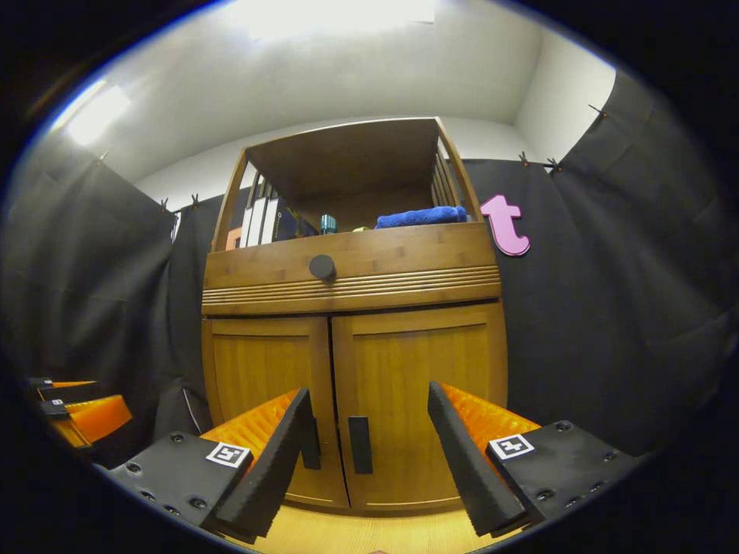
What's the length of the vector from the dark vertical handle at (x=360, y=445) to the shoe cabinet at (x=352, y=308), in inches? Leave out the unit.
10.3
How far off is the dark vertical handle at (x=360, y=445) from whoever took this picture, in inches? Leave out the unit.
12.0
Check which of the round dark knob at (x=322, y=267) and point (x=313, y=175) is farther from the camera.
point (x=313, y=175)
